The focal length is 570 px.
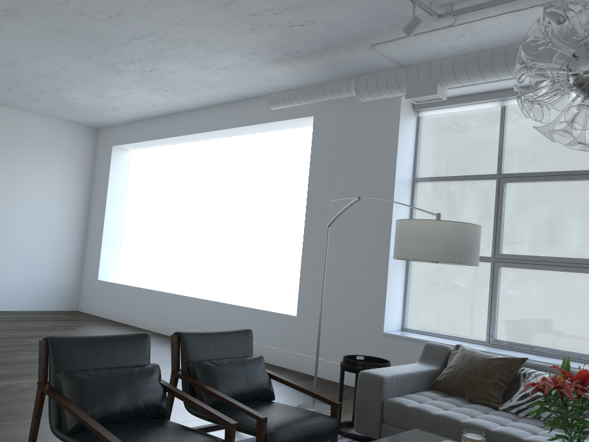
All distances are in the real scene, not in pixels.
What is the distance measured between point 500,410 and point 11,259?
26.2 feet

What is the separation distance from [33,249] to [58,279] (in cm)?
68

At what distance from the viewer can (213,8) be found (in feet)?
15.4

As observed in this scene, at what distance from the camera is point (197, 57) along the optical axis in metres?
5.88

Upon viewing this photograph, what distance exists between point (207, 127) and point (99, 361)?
516cm

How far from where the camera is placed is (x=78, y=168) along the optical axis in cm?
979

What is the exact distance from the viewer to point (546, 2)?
13.5 ft

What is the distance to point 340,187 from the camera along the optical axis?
609 cm

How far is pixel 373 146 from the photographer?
5.85 m

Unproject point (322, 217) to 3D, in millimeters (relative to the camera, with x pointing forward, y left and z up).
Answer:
(6222, -305, 42)

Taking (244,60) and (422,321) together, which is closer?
(244,60)

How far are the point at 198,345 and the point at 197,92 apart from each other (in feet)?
14.2

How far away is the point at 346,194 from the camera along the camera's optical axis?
6.03 m

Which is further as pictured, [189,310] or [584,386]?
[189,310]

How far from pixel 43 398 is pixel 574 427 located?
250 cm

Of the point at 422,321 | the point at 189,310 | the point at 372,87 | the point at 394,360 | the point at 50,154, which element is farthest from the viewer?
the point at 422,321

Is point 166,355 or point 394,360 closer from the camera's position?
point 394,360

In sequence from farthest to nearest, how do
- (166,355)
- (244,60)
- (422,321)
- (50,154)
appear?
(422,321) → (50,154) → (166,355) → (244,60)

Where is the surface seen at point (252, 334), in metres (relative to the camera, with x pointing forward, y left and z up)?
(4.00, 0.30, -0.80)

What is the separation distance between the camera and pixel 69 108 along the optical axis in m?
8.62

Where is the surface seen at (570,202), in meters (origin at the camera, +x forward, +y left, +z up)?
(17.98, -8.71, 0.58)

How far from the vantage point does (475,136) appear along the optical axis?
17.8 m

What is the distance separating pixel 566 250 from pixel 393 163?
14.3 metres
